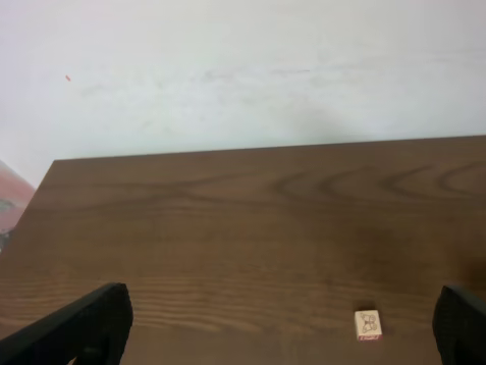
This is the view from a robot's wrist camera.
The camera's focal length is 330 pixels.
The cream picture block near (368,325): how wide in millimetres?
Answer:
Roughly 32 mm.
